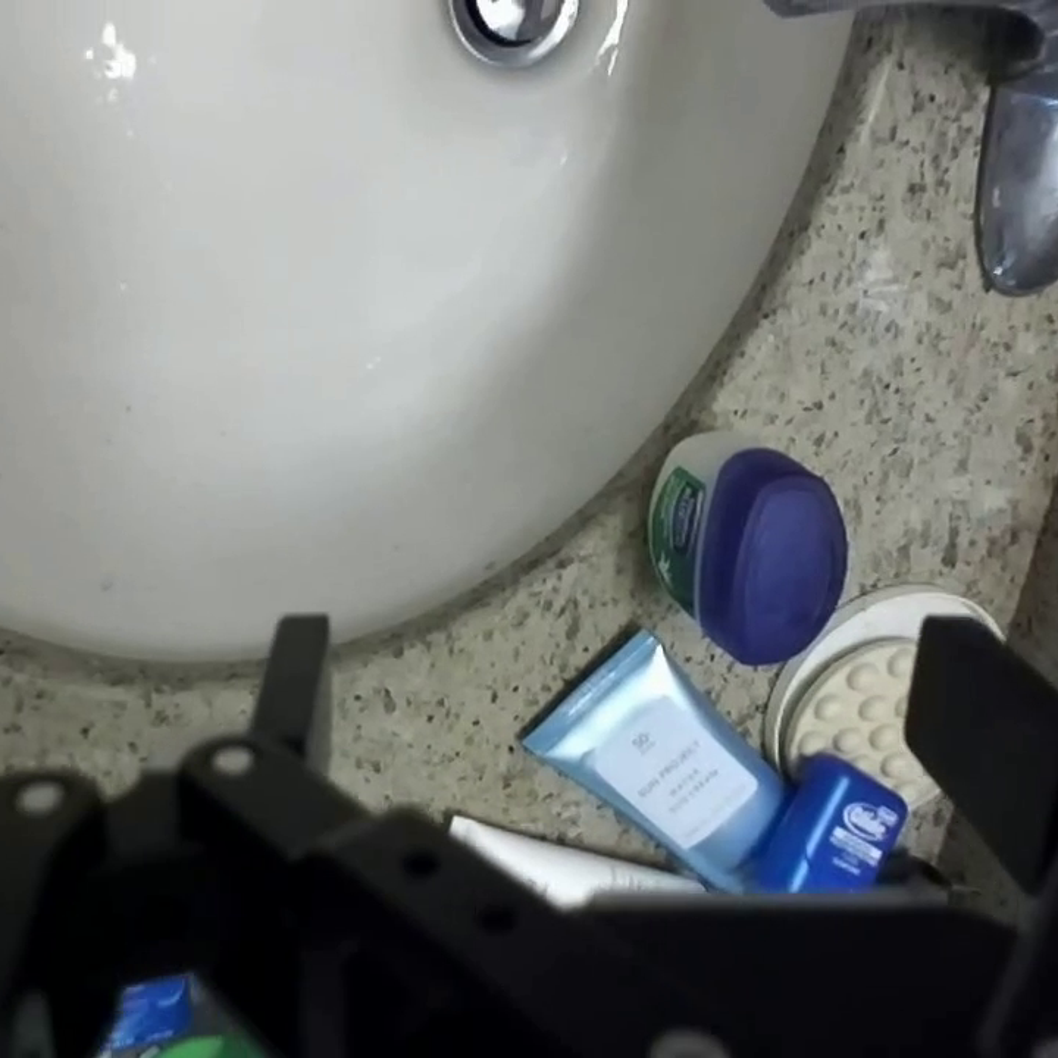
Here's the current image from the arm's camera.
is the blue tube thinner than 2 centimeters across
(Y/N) N.
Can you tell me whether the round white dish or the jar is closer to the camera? The jar.
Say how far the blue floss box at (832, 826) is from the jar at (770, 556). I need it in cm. 12.0 centimeters.
